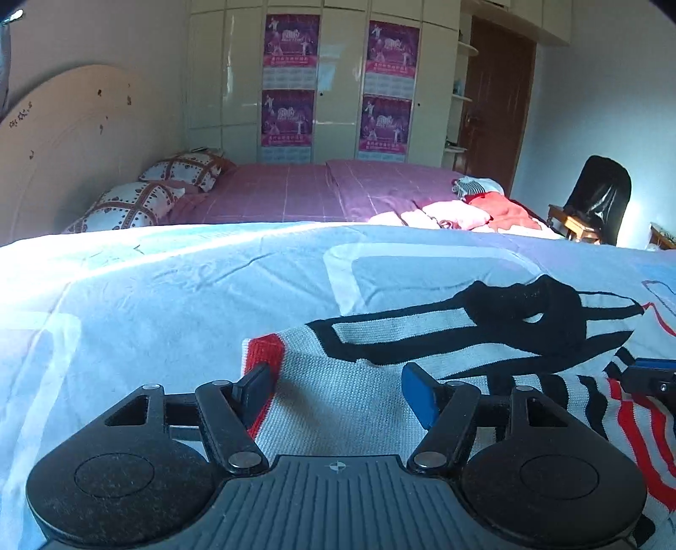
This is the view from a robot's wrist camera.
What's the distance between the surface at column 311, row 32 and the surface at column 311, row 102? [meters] Looks like 0.59 meters.
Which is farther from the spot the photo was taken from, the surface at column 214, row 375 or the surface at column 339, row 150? I think the surface at column 339, row 150.
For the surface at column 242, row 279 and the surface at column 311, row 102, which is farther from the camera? I'd go with the surface at column 311, row 102.
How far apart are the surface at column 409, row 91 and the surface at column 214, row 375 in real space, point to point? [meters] About 2.61 meters.
